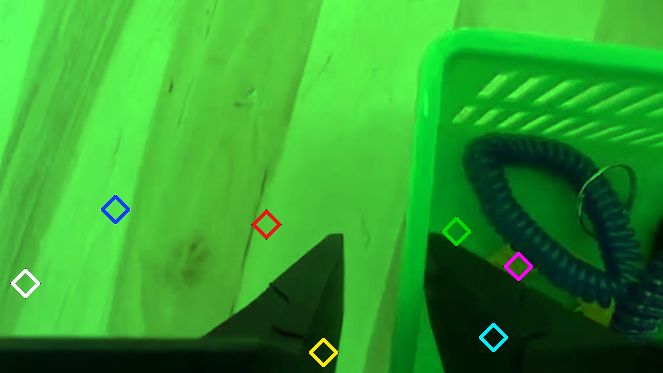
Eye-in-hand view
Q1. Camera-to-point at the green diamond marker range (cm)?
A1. 13.4

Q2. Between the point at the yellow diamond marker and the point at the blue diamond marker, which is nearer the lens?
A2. point at the yellow diamond marker

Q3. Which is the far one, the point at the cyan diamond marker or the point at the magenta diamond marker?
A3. point at the magenta diamond marker

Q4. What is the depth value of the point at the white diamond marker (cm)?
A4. 14.0

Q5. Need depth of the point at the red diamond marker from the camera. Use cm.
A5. 13.8

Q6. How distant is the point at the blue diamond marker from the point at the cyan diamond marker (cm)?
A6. 12.1

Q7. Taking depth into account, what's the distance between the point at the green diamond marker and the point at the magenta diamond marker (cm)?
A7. 2.2

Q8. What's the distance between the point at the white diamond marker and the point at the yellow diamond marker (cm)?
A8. 12.0

